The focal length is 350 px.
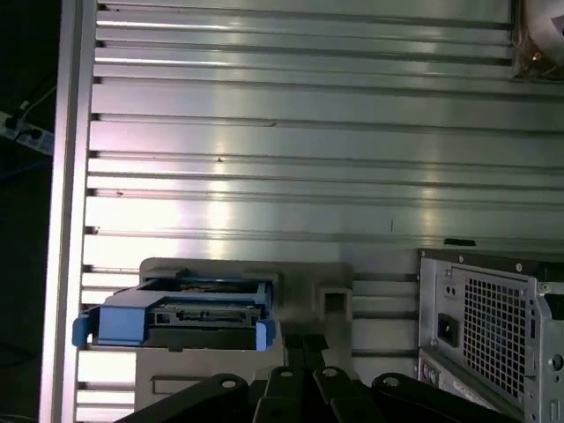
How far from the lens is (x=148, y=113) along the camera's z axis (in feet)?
1.215

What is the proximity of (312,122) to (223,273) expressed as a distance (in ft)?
0.608

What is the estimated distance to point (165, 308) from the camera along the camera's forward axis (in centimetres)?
21.0

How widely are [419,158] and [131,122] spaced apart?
0.311m

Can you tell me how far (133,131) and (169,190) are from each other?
0.074 m

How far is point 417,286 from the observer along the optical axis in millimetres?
368

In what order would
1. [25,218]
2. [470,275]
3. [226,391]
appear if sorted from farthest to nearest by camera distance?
[25,218] → [470,275] → [226,391]

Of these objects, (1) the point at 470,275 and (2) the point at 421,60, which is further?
(2) the point at 421,60

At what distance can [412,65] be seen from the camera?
37.9cm

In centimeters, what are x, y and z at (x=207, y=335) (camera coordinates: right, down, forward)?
(-4.3, 7.1, 20.7)

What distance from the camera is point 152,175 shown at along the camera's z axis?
36.8 cm

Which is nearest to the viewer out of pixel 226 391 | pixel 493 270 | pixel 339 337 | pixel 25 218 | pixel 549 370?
pixel 226 391

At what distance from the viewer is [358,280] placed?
0.368 m

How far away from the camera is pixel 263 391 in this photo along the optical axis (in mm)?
109

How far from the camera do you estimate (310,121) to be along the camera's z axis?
375 mm

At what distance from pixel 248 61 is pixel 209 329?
0.943 ft

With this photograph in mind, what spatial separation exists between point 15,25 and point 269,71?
52.13 inches

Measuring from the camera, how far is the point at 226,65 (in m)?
0.376

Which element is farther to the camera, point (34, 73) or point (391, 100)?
point (34, 73)

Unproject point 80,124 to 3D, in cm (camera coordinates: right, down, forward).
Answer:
(-21.0, -9.6, 36.5)

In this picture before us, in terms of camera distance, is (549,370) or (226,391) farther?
(549,370)

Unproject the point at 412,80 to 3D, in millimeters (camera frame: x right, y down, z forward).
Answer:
(145, -147, 378)

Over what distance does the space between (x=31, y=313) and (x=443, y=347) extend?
132.3cm
